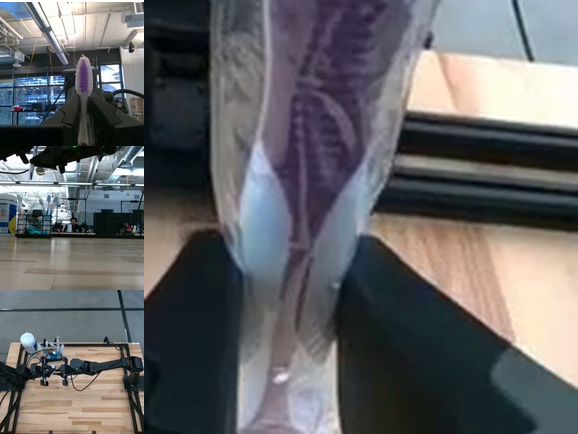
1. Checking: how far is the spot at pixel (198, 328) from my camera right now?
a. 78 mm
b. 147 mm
a. 78 mm
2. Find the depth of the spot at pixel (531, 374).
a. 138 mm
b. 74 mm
b. 74 mm
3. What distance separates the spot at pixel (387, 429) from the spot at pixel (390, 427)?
1 mm
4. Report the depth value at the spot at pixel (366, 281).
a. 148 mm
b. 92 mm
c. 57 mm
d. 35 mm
b. 92 mm
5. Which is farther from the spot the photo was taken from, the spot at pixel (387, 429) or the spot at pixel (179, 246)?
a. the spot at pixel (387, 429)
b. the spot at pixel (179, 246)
b. the spot at pixel (179, 246)
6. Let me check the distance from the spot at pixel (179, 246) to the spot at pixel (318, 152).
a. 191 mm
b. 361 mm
b. 361 mm
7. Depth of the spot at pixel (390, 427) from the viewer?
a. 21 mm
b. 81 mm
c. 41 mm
b. 81 mm
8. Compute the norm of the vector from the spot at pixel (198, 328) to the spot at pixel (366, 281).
21 mm
